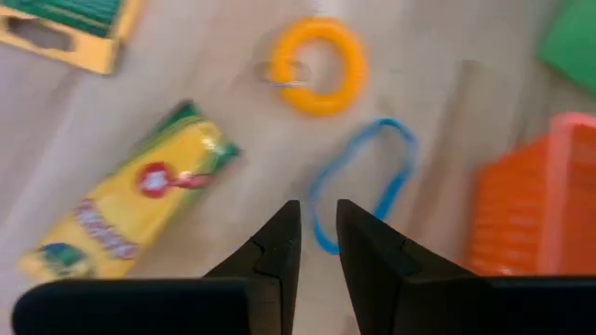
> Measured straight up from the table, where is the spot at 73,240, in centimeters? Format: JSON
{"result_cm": 2.1}
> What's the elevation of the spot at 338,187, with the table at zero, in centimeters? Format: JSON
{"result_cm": 0.0}
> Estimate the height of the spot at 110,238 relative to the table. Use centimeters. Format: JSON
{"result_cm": 2.2}
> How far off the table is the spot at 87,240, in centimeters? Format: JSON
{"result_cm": 2.2}
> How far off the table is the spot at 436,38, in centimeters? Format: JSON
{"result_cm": 0.0}
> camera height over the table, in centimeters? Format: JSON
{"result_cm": 15.3}
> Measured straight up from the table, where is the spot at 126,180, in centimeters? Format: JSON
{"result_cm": 2.1}
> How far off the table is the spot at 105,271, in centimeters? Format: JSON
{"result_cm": 2.0}
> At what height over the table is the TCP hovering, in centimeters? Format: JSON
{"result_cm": 4.5}
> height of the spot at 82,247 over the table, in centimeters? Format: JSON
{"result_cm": 2.1}
